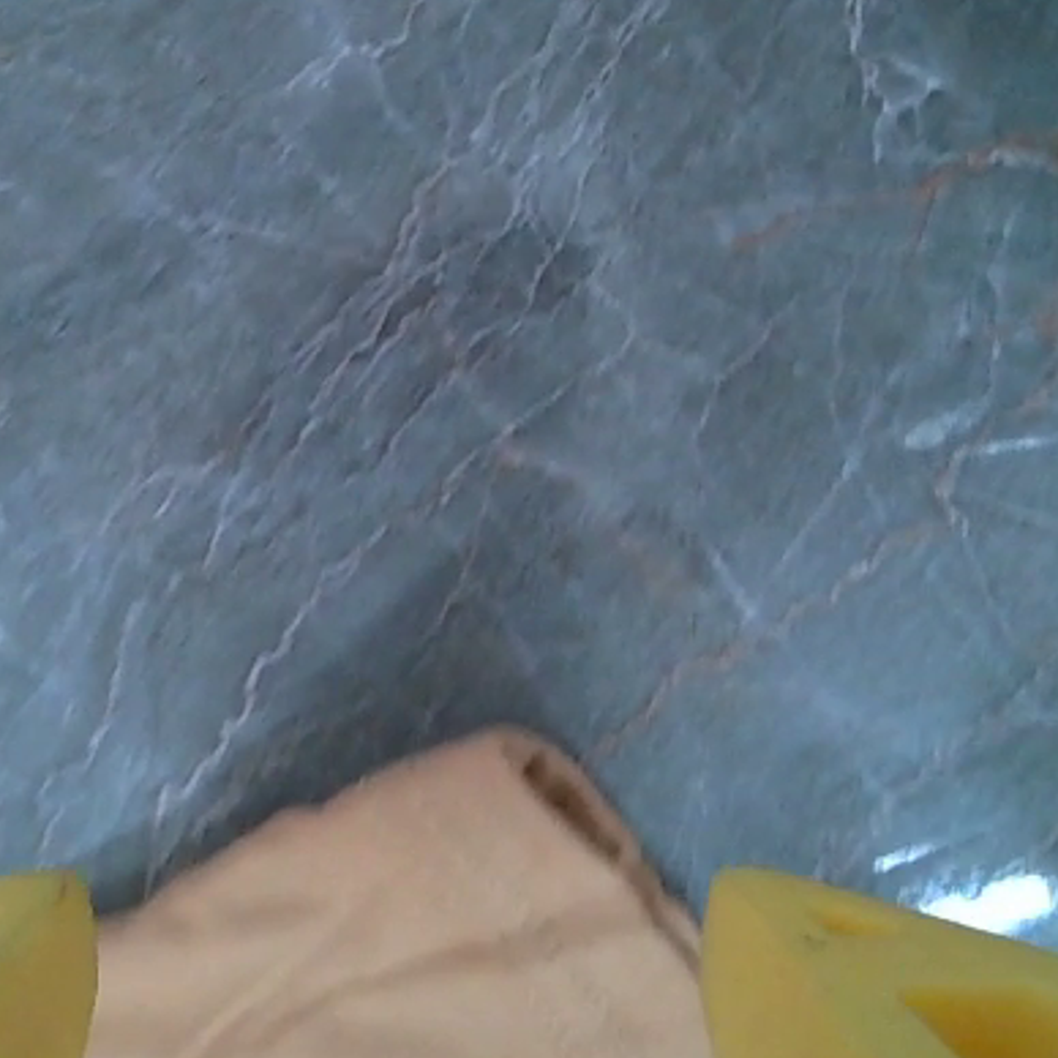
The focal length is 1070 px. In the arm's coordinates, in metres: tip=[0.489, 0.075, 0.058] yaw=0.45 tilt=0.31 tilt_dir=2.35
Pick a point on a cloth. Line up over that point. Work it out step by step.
Cloth: pixel (432, 974)
Spot straight below the gripper: (426, 764)
Error right in the image ≈ 0.001 m
Error up in the image ≈ -0.028 m
Image right, in the arm's axes = (cos(yaw), sin(yaw)) = (cos(0.45), sin(0.45)) = (0.900, 0.435)
Image up, in the arm's axes = (-sin(yaw), cos(yaw)) = (-0.435, 0.900)
Move = error right × image right + error up × image up = 0.001 × (0.900, 0.435) + (-0.028) × (-0.435, 0.900) = (0.013, -0.025) m
Goal = tip + move = (0.489, 0.075) + (0.013, -0.025) = (0.502, 0.050) m
Length of the move = √(0.013² + (-0.025)²) = 0.028 m
Lined up already (within 0.02 m)? 0.028 ≥ 0.02, so no
